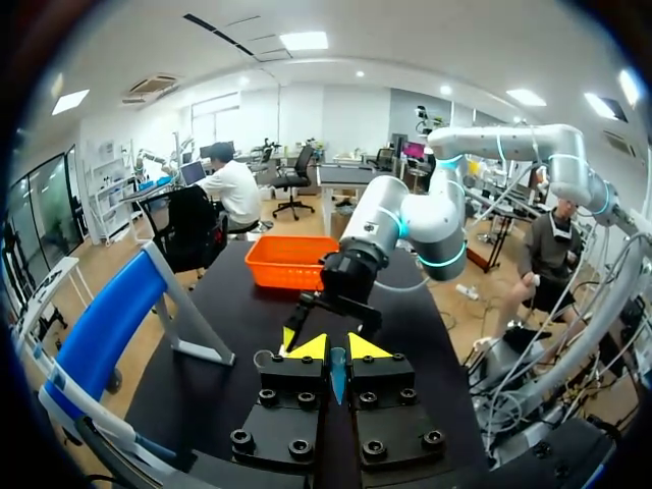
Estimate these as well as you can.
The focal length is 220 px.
pixel (209, 130) depth value = 4.3 m
pixel (268, 330) distance to camera = 0.4 m
distance pixel (209, 130) to pixel (197, 143) = 0.5 m
